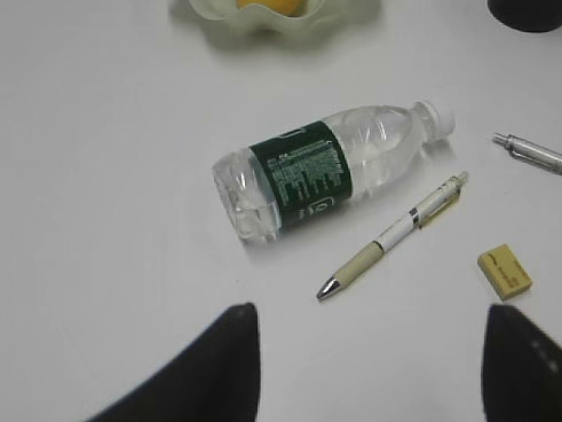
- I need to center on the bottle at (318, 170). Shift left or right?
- left
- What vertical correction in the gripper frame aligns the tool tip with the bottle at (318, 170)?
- down by 0.042 m
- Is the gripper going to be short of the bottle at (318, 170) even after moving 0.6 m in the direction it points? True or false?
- false
